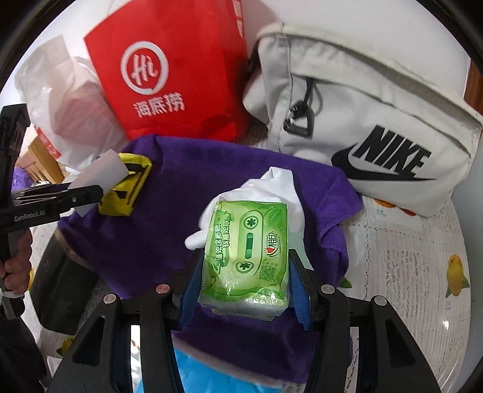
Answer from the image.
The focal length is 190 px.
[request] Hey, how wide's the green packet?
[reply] roughly 4.9cm
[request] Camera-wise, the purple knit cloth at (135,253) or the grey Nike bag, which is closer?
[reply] the grey Nike bag
